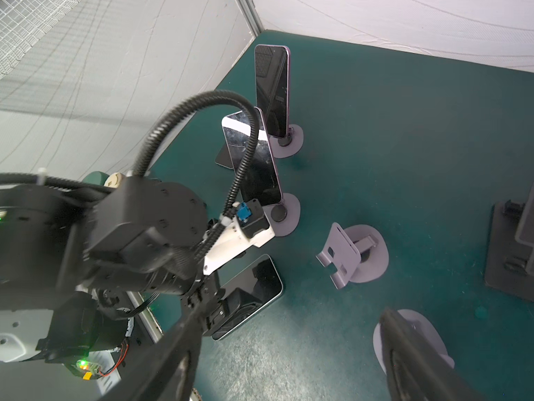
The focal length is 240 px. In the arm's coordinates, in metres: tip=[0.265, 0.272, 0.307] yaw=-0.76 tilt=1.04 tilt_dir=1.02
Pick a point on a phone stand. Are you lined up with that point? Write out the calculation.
Phone stand: pixel (356, 250)
Spot straight below the gripper: (359, 331)
Gap right in the image ≈ 0.018 m
Gap up in the image ≈ 0.079 m
Image right, in the arm's axes = (cos(yaw), sin(yaw)) = (cos(-0.76), sin(-0.76)) = (0.725, -0.689)
Image up, in the arm's axes = (-sin(yaw), cos(yaw)) = (0.689, 0.725)
Move = gap right · image right + gap up · image up = 0.018 · (0.725, -0.689) + 0.079 · (0.689, 0.725) = (0.067, 0.045) m
New position = tip + move = (0.265, 0.272) + (0.067, 0.045) = (0.332, 0.317) m
Length of the move = √(0.067² + 0.045²) = 0.081 m
Lined up (within 0.02 m)? 0.081 ≥ 0.02, so no
